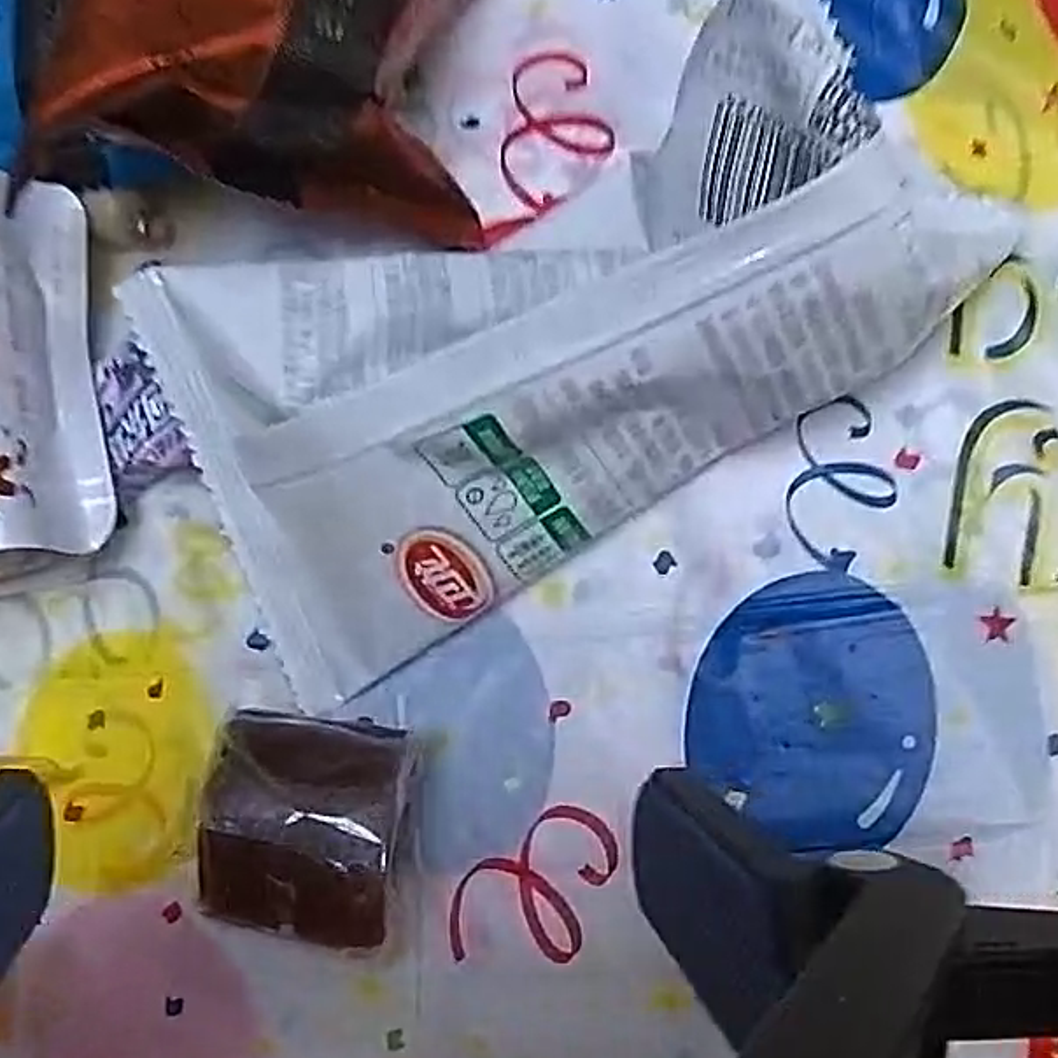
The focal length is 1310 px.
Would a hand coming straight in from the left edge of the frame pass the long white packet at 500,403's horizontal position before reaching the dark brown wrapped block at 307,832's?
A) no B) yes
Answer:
A
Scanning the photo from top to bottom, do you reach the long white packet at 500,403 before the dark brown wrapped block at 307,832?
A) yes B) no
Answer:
A
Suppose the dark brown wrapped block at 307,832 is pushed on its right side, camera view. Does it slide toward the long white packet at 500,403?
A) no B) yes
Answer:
A
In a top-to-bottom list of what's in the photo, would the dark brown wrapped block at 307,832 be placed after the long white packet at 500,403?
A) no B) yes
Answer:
B
